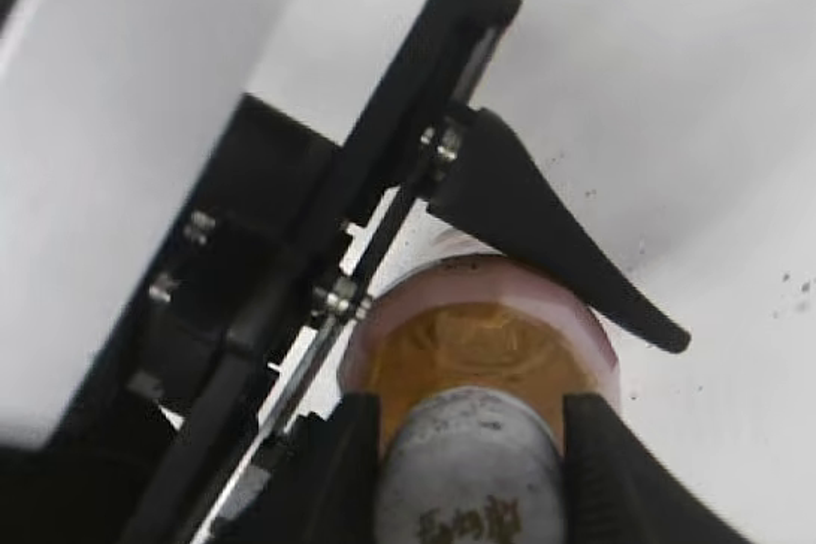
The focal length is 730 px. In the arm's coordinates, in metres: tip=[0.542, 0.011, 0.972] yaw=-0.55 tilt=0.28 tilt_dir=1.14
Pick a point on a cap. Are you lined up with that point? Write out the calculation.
Cap: pixel (467, 522)
Going straight down, the gripper lands at: (474, 452)
Offset right in the picture: about -0.001 m
Offset up in the picture: about -0.003 m
Picture right, in the arm's axes = (cos(yaw), sin(yaw)) = (cos(-0.55), sin(-0.55)) = (0.853, -0.523)
Picture up, in the arm's axes = (-sin(yaw), cos(yaw)) = (0.523, 0.853)
Move = offset right * picture right + offset up * picture up = -0.001 * (0.853, -0.523) + (-0.003) * (0.523, 0.853) = (-0.002, -0.002) m
Goal = tip + move = (0.542, 0.011) + (-0.002, -0.002) = (0.540, 0.009) m
Length of the move = sqrt((-0.002)^2 + (-0.002)^2) = 0.003 m
Lined up (within 0.02 m)? 0.003 < 0.02, so yes
